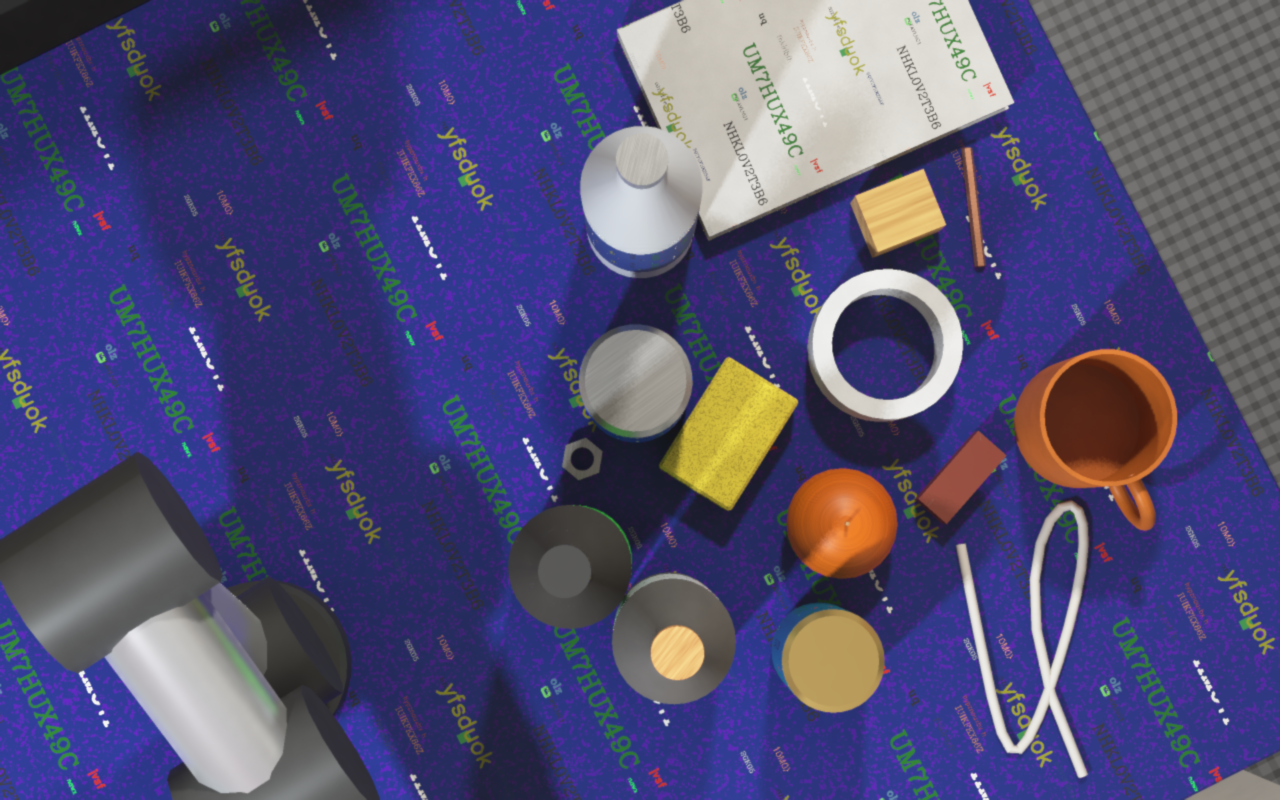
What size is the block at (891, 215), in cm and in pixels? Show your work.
Real size ≈ 5.5 cm
Opposite edges: (860, 228), (934, 198)
Apparent size = √((934 - 860)² + (228 - 198)²) = 80 px
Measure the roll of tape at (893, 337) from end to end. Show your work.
Real size ≈ 10.5 cm
Opposite edges: (827, 398), (942, 294)
Apparent size = √((942 - 827)² + (398 - 294)²) = 155 px
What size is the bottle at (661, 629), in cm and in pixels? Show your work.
Real size ≈ 7.9 cm
Opposite edges: (626, 594), (717, 685)
Apparent size = √((717 - 626)² + (685 - 594)²) = 129 px
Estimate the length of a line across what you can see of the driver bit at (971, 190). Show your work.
Real size ≈ 8.3 cm
Opposite edges: (966, 148), (980, 266)
Apparent size = √((980 - 966)² + (266 - 148)²) = 119 px
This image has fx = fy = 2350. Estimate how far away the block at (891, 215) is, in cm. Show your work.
Depth = focal length × real size / apparent size = 2350 × 5.5 / 80 = 161.6 cm
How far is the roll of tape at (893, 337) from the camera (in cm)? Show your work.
Depth = focal length × real size / apparent size = 2350 × 10.5 / 155 = 159.2 cm
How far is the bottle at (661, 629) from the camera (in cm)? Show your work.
Depth = focal length × real size / apparent size = 2350 × 7.9 / 129 = 143.9 cm
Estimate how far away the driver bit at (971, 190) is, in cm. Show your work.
Depth = focal length × real size / apparent size = 2350 × 8.3 / 119 = 163.9 cm
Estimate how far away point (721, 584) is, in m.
1.627
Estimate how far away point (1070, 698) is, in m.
1.624
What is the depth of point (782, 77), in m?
1.620
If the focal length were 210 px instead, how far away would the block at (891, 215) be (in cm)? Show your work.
Depth = focal length × real size / apparent size = 210 × 5.5 / 80 = 14.4 cm
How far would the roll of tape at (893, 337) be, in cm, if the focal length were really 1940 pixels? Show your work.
Depth = focal length × real size / apparent size = 1940 × 10.5 / 155 = 131.4 cm
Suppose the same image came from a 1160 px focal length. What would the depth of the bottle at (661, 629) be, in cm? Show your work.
Depth = focal length × real size / apparent size = 1160 × 7.9 / 129 = 71.0 cm
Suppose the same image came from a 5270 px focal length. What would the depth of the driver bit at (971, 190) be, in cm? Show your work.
Depth = focal length × real size / apparent size = 5270 × 8.3 / 119 = 367.6 cm
